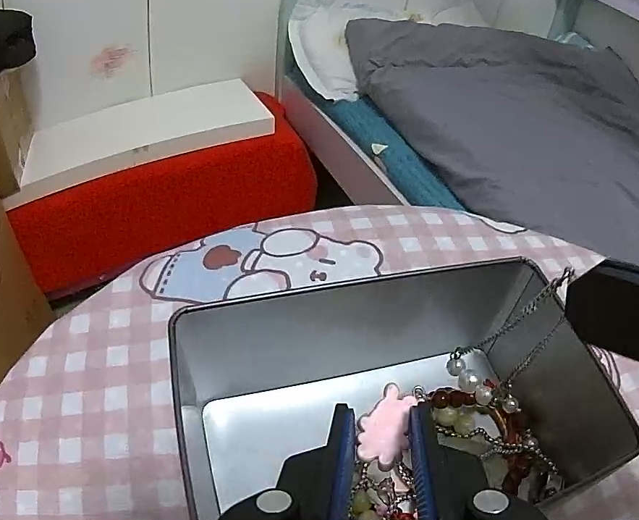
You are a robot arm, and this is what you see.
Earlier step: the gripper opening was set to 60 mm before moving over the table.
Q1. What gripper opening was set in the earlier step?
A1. The gripper opening was set to 60 mm.

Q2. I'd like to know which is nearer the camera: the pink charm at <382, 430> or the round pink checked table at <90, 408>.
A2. pink charm

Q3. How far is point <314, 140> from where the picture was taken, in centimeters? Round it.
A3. 114

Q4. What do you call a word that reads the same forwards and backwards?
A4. A palindrome

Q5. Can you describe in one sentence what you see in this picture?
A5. A gripper reaches into a metal tin holding beaded jewellery on a pink checked tablecloth, with a bed and a red seat or stool-like block behind it.

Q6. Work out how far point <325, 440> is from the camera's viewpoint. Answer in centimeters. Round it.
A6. 18

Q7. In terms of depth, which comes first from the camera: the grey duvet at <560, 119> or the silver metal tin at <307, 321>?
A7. silver metal tin

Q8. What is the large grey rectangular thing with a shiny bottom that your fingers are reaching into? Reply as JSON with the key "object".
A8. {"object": "metal tin"}

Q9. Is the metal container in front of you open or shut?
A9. It is open.

